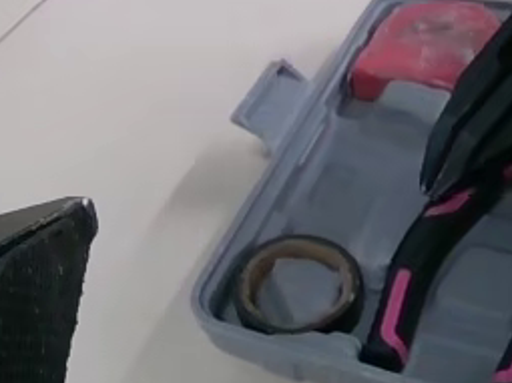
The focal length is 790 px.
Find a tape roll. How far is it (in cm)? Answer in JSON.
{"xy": [324, 253], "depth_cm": 26.9}
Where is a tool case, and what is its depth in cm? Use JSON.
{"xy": [342, 179], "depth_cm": 29.7}
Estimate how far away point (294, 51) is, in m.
0.367
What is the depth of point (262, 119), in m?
0.306
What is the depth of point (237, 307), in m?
0.258
